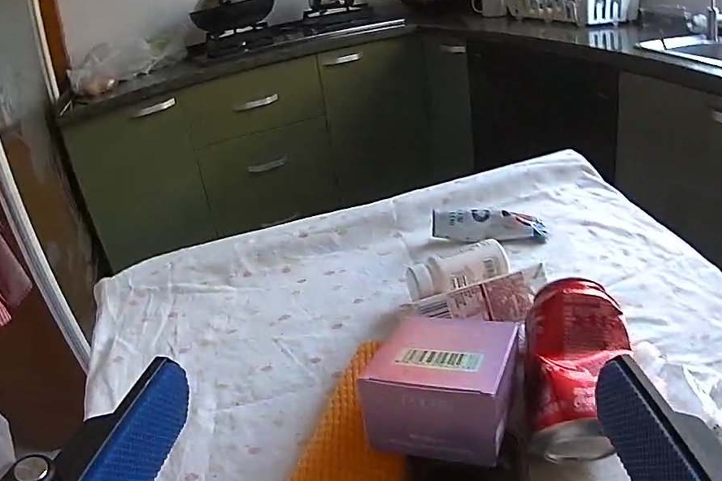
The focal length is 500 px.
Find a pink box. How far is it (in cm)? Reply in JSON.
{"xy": [436, 386], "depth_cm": 25.0}
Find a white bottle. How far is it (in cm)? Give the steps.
Pixel: (480, 261)
Endpoints: (407, 283), (506, 254)
Size in the image = √((506 - 407)² + (283 - 254)²) = 103 px
Physical size ≈ 9.0 cm
Depth = focal length · physical size / size in the image = 500 · 9.0 / 103 = 43.7 cm
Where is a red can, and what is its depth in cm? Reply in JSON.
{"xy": [576, 327], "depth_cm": 29.1}
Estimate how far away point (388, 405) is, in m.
0.26
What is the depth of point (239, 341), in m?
0.43
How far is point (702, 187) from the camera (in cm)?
90.1
